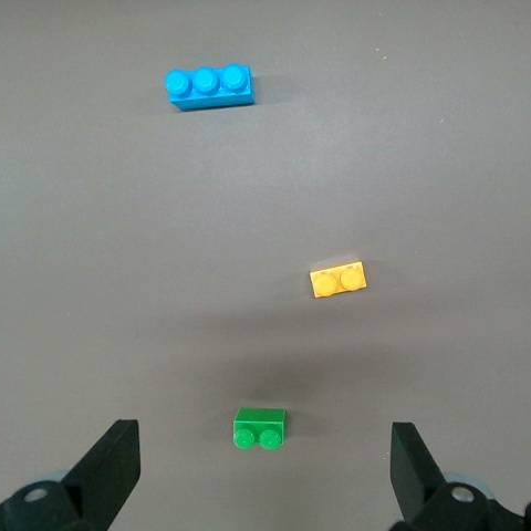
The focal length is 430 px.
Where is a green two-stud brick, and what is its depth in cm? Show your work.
Pixel: (262, 426)
Edge pixels: (233, 427), (284, 429)
Span in pixels = √((284 − 233)² + (429 − 427)²) = 51 px
True span ≈ 6.3 cm
Depth = focal length × true span ÷ span in pixels = 430 × 6.3 ÷ 51 = 53.1 cm
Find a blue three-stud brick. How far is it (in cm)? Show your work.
Pixel: (206, 87)
Edge pixels: (168, 90), (252, 83)
Span in pixels = √((252 − 168)² + (90 − 83)²) = 84 px
True span ≈ 9.4 cm
Depth = focal length × true span ÷ span in pixels = 430 × 9.4 ÷ 84 = 48.1 cm
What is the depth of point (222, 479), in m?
0.580
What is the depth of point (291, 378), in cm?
55.9
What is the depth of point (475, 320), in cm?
54.3
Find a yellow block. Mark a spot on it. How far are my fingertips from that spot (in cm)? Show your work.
Where the fingertips would meet: pixel (267, 432), depth ≈ 16.4 cm
Yellow block: pixel (346, 277), depth ≈ 49.6 cm
Forward = object depth − fingertip depth = 49.6 − 16.4 = 33.2 cm
Right of the fingertips ≈ 7.1 cm
Down from the fingertips ≈ -5.4 cm
Distance = √(forward² + right² + down²) = √(33.2² + 7.1² + (-5.4)²) = 34.4 cm
